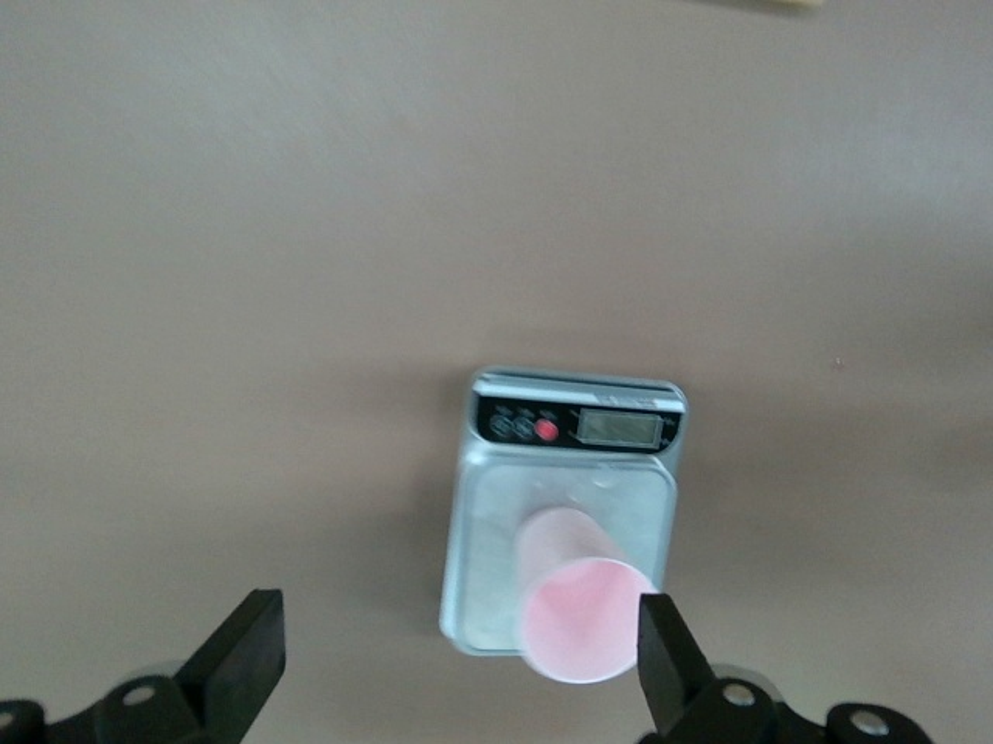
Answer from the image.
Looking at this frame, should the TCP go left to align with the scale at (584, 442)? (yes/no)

no

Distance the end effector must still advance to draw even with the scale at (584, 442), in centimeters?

22.2 cm from the fingertips.

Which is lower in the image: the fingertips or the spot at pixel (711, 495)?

In the image, the fingertips appear lower than the spot at pixel (711, 495).

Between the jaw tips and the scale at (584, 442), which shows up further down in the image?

In the image, the jaw tips appear further down.

